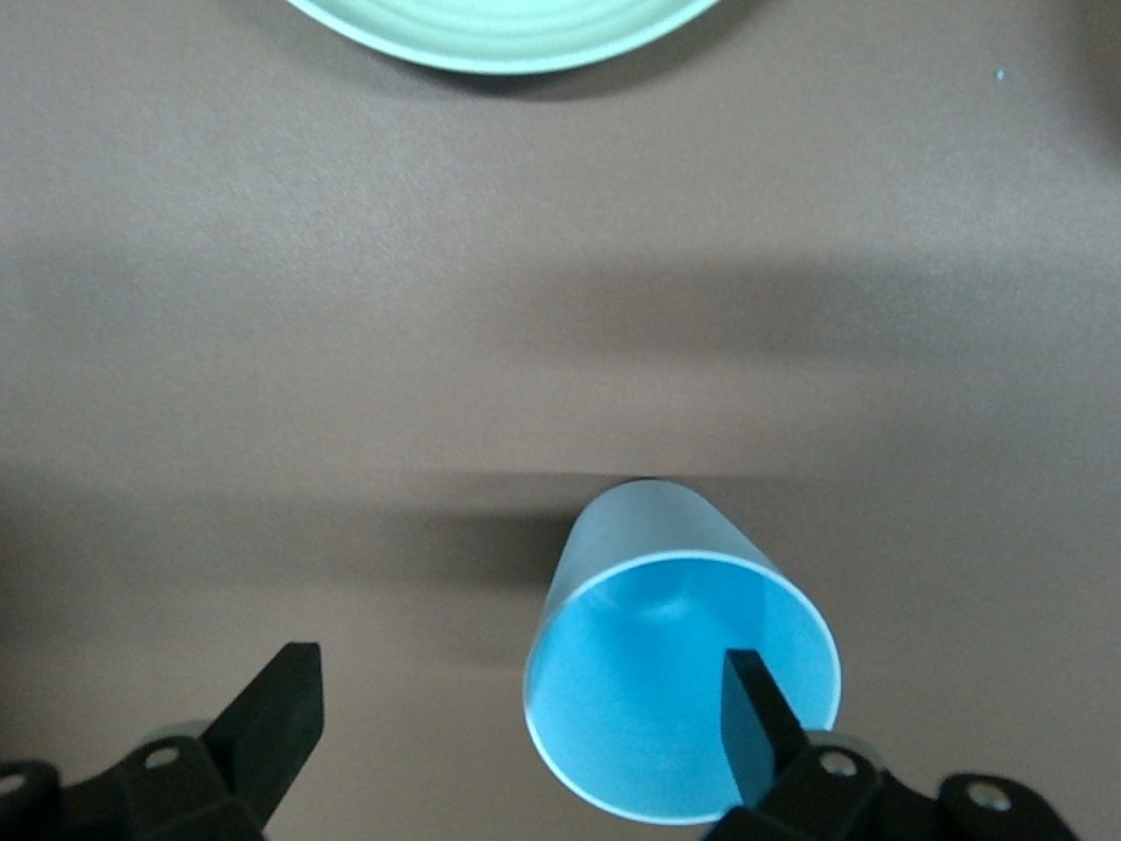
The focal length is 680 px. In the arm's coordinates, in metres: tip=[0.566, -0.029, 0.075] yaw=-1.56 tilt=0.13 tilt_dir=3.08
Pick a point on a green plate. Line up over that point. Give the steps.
Green plate: pixel (510, 27)
Going straight down, the gripper lands at: (525, 668)
Offset right in the picture: about -0.002 m
Offset up in the picture: about 0.167 m
Picture right, in the arm's axes = (cos(yaw), sin(yaw)) = (cos(-1.56), sin(-1.56)) = (0.011, -1.000)
Picture up, in the arm's axes = (-sin(yaw), cos(yaw)) = (1.000, 0.011)
Move = offset right * picture right + offset up * picture up = -0.002 * (0.011, -1.000) + 0.167 * (1.000, 0.011) = (0.167, 0.004) m
Target = tip + move = (0.566, -0.029) + (0.167, 0.004) = (0.733, -0.025) m
Length of the move = sqrt(0.167^2 + 0.004^2) = 0.167 m
Lined up before the move (within 0.02 m)? 0.167 >= 0.02, so no
